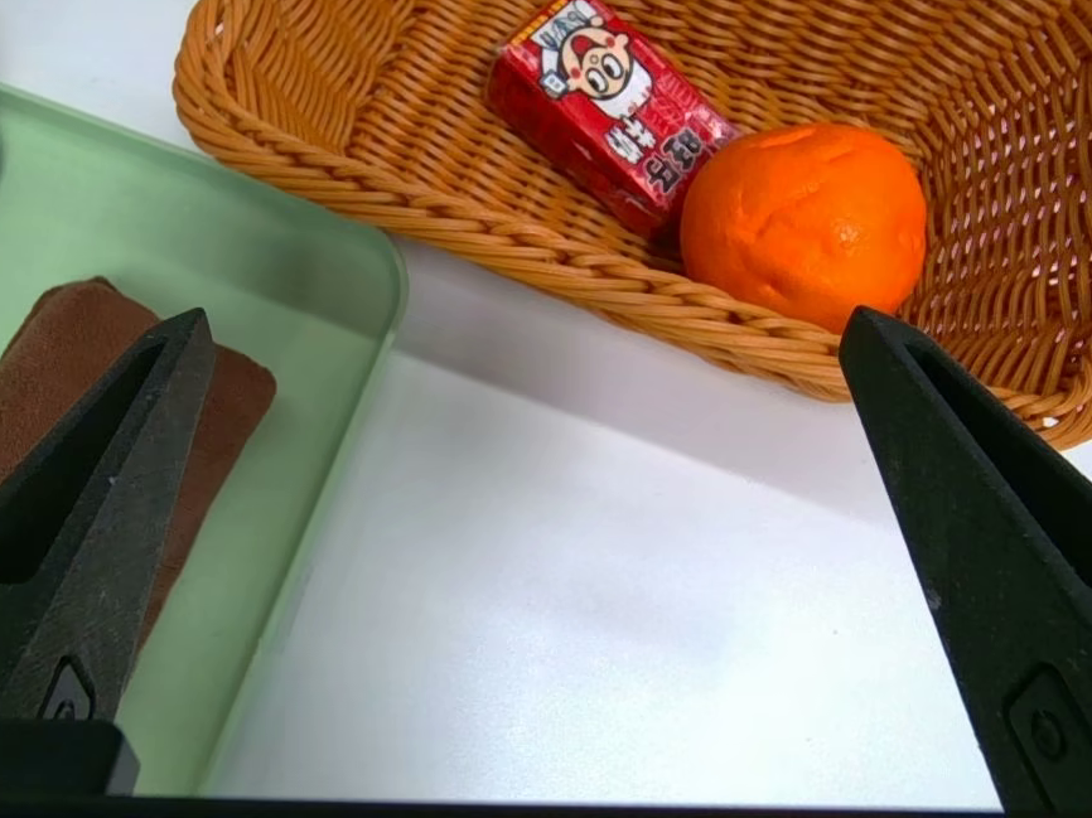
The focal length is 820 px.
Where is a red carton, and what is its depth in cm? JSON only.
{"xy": [589, 91], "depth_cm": 30.1}
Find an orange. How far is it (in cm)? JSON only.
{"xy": [802, 211], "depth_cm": 24.8}
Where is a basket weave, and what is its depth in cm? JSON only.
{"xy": [953, 28], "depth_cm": 31.2}
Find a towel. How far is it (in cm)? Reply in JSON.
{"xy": [90, 322], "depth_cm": 24.3}
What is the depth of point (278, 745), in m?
0.267
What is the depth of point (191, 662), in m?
0.272
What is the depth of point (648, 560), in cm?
29.6
